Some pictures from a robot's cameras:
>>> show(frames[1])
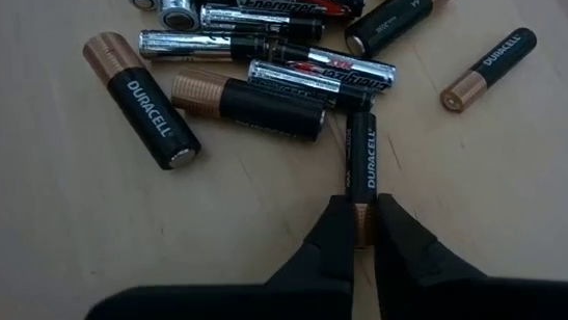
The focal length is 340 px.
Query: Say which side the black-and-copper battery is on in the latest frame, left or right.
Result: left
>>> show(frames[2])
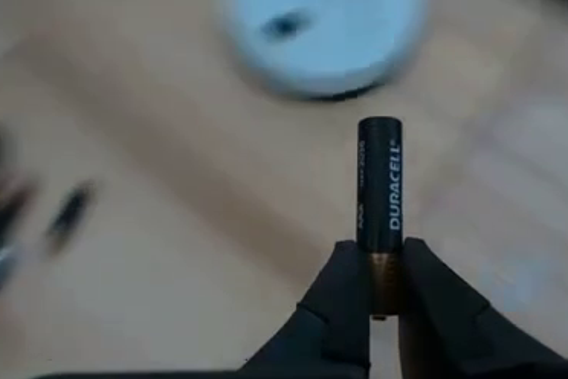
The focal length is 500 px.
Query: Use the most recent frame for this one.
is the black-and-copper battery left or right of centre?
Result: right
